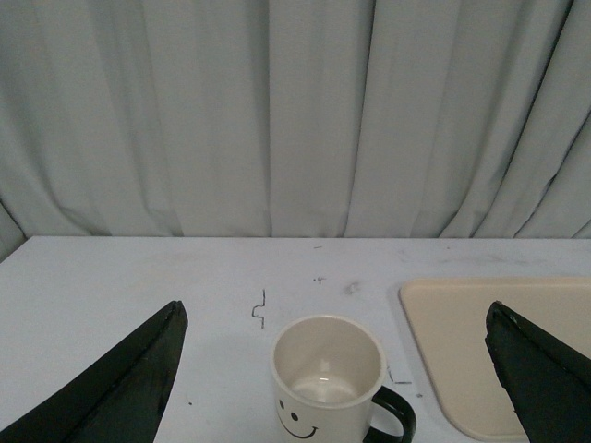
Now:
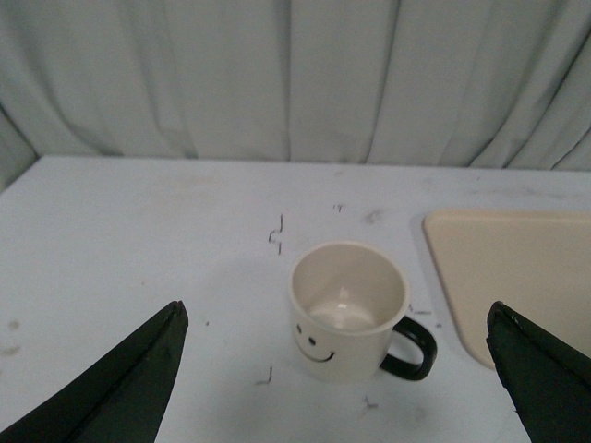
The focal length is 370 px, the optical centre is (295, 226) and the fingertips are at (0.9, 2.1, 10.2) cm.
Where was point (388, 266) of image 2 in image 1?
[365, 337]
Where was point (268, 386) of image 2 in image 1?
out of view
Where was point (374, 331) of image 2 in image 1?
[354, 403]
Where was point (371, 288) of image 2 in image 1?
[350, 360]
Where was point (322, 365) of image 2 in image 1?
[305, 441]
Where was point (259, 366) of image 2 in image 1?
out of view
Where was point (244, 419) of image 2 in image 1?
out of view
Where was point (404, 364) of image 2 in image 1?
[386, 436]
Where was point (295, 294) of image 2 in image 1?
[278, 369]
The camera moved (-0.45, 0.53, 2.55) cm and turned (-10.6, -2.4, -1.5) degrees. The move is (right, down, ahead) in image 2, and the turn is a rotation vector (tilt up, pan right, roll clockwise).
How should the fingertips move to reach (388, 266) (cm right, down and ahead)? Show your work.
In image 1: (365, 337)
Lens distortion: small
Without the rotation = (365, 337) rotated by (10.6, 2.4, 1.5) degrees = (376, 268)
Parallax in x = 376 − 388 = -12 px
Pixels from centre = 376 − 295 = 81 px
Depth = (focal length × move right − pixels from centre × move ahead) / parallax = (370 × (-0.45) − 81 × 2.55) / (-12) = (-166.5 − 206.55) / (-12) = -373.05 / (-12) = 31.1 cm
Right of the camera = (x − centre x) × depth / focal length = (388 − 295) × 31.1 / 370 = 7.8 cm
Down from the camera = (y − centre y) × depth / focal length = (266 − 226) × 31.1 / 370 = 3.4 cm
From the fingertips = (right, down, depth) − fingertips = (7.8, 3.4, 31.1) − (0.9, 2.1, 10.2) = (6.9, 1.3, 20.9) cm
Between the fingers? no
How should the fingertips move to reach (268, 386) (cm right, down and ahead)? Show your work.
In image 1: out of view, so can't triangulate
Estimated depth ≈ 31.0 cm
Right of the camera = (x − centre x) × depth / focal length = (268 − 295) × 31.0 / 370 = -2.3 cm
Down from the camera = (y − centre y) × depth / focal length = (386 − 226) × 31.0 / 370 = 13.4 cm
From the fingertips = (right, down, depth) − fingertips = (-2.3, 13.4, 31.0) − (0.9, 2.1, 10.2) = (-3.2, 11.3, 20.8) cm
Between the fingers? no
